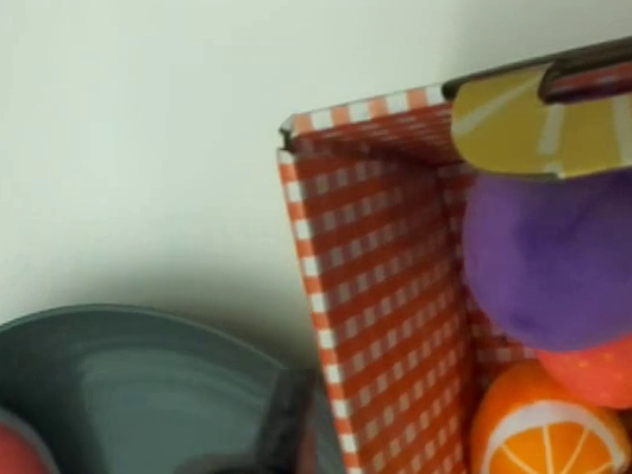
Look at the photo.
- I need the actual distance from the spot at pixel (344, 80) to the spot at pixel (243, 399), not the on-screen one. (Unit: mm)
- 137 millimetres
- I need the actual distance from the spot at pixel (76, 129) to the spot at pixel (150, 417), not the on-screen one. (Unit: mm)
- 127 millimetres
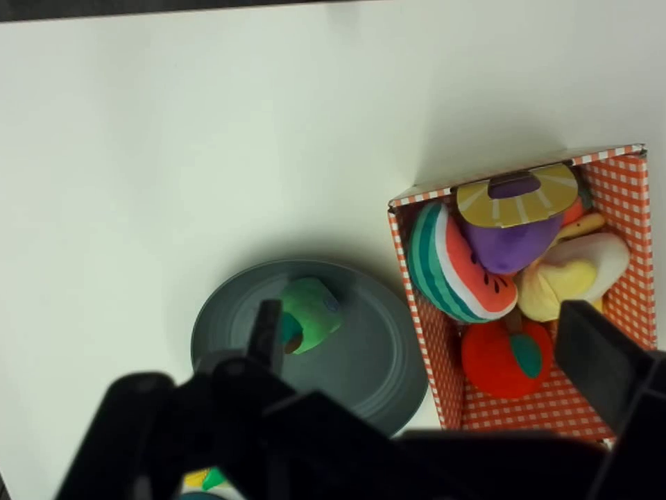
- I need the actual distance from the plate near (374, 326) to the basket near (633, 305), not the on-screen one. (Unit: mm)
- 235 millimetres
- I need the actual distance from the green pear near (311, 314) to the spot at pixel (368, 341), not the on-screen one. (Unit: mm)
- 108 millimetres
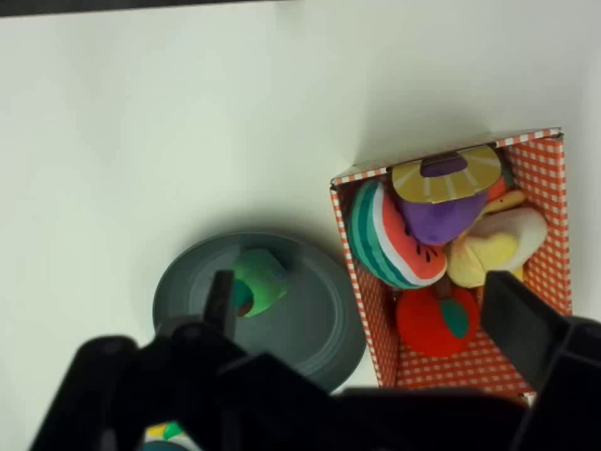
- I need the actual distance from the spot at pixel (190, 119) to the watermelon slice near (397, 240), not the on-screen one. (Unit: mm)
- 248 millimetres
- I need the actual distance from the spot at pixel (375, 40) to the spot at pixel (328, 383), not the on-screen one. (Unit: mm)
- 397 millimetres
